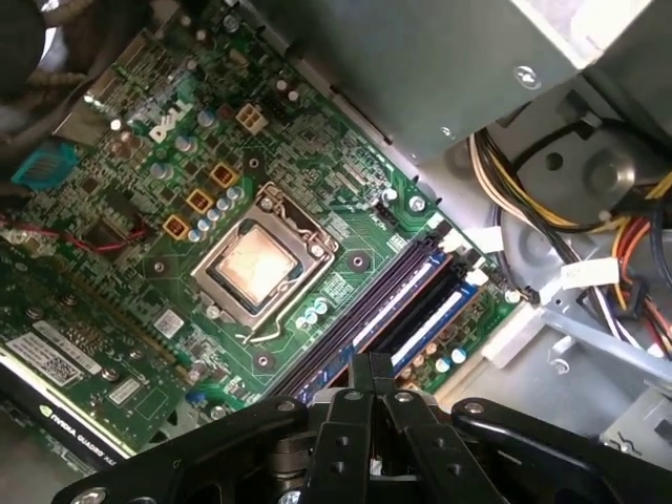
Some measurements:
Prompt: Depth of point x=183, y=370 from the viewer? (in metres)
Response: approximately 0.218 m

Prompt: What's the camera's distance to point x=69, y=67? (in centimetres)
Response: approximately 14.9 cm

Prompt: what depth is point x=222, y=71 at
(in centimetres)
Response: approximately 21.1 cm

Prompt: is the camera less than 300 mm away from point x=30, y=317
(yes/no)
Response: yes

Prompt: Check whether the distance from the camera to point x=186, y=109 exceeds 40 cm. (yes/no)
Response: no

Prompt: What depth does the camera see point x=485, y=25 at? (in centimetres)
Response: approximately 8.6 cm

